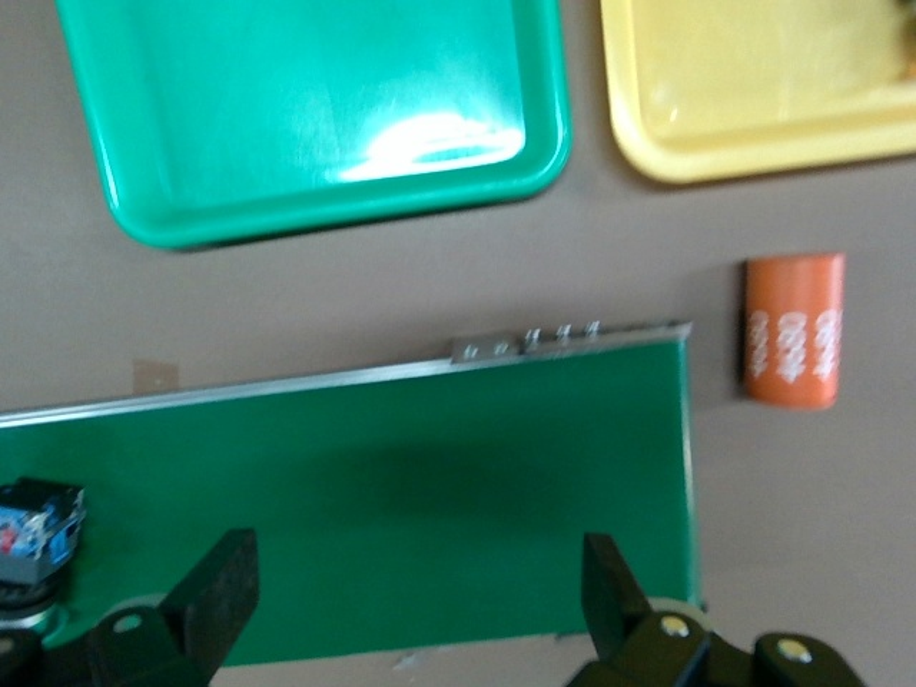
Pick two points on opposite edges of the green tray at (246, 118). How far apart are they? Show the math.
Physical size ≈ 25.4 cm
Opposite edges: (88, 123), (568, 123)
Apparent size = 568 − 88 = 480 px
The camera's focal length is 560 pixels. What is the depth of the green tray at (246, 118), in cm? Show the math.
Distance = focal length × physical size / apparent size = 560 × 25.4 / 480 = 29.6 cm
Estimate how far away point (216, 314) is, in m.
0.33
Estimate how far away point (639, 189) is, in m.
0.31
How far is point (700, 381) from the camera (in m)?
0.33
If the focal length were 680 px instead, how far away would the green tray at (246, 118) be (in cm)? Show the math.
Distance = focal length × physical size / apparent size = 680 × 25.4 / 480 = 36.0 cm
